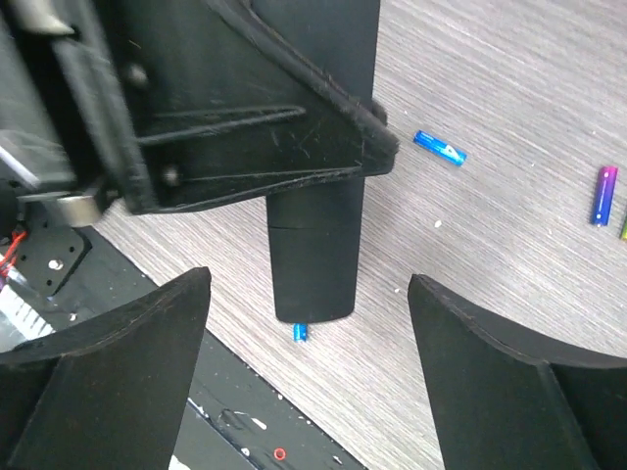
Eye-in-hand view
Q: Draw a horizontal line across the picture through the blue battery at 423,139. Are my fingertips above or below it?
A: below
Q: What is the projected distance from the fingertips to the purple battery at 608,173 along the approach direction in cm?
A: 12.8 centimeters
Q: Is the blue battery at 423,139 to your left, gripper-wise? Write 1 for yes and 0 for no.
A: 0
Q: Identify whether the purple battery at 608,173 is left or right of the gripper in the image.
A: right
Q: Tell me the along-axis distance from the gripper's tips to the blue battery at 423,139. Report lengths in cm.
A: 16.9 centimeters
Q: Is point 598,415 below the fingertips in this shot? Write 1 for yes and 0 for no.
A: 1
